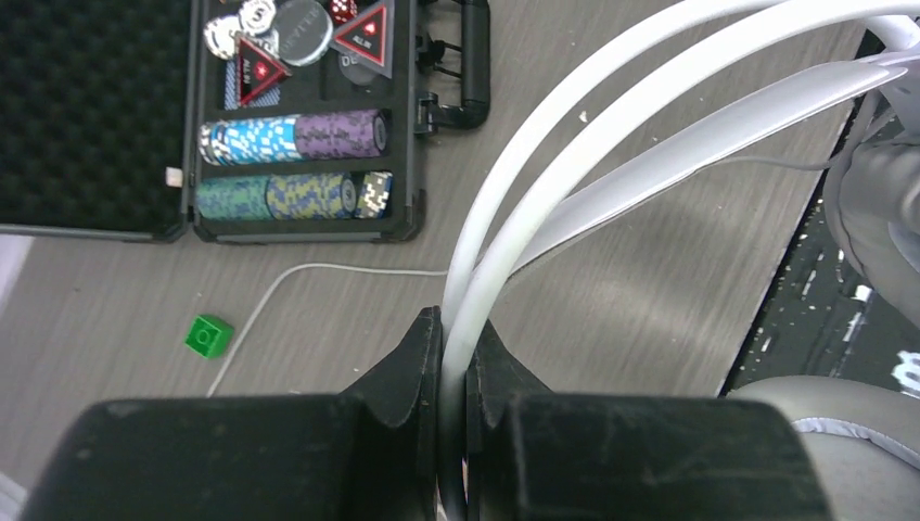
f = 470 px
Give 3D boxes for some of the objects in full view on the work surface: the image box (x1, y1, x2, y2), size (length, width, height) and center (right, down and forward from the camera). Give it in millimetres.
green cube: [184, 315, 234, 359]; [37, 36, 23]; [-243, 73, 458] mm

